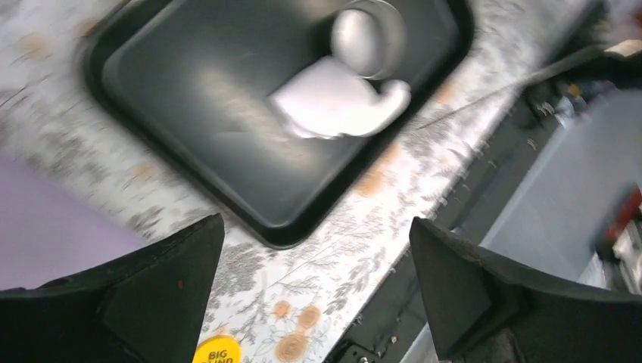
Compute the depth of point (622, 203) in camera coordinates. About 0.669 metres.
Going by depth from the camera, is point (82, 208) the nearer one relative to point (529, 342)? Write 1 for yes and 0 for no. 0
Please identify which of point (569, 117) and point (315, 314) is nearest the camera. Point (315, 314).
Please compare point (311, 141) and point (508, 246) and say which is nearer to the camera. Point (311, 141).
Say how far point (569, 117) is from point (315, 314). About 0.499 metres.
